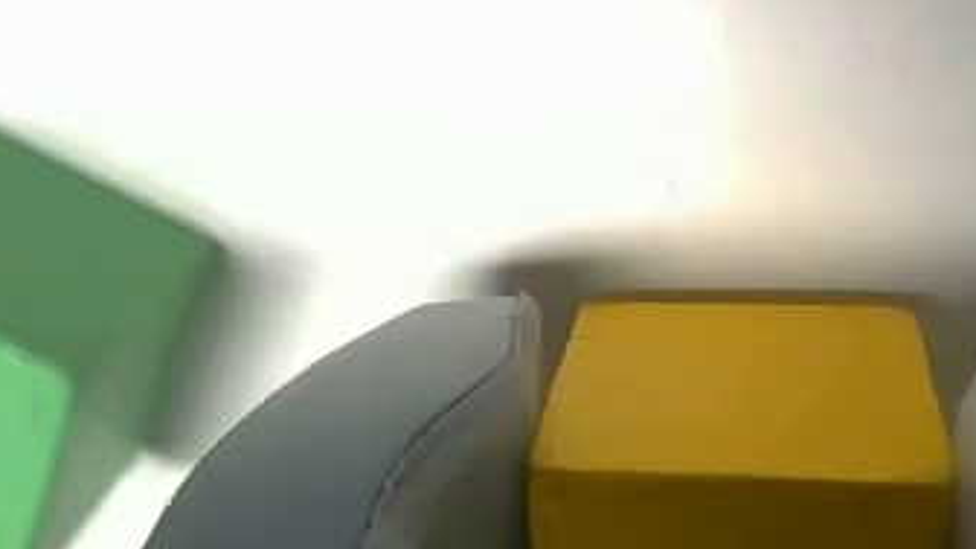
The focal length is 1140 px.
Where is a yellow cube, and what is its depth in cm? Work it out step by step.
Location: (739, 463)
Edge pixels: (533, 535), (951, 508)
Size in pixels = sqrt((951 - 533)^2 + (535 - 508)^2) = 419 px
Real size ≈ 3.9 cm
Depth = focal length * real size / size in pixels = 1140 * 3.9 / 419 = 10.6 cm
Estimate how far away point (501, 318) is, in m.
0.11
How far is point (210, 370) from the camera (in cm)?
16.4
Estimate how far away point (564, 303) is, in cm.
15.1
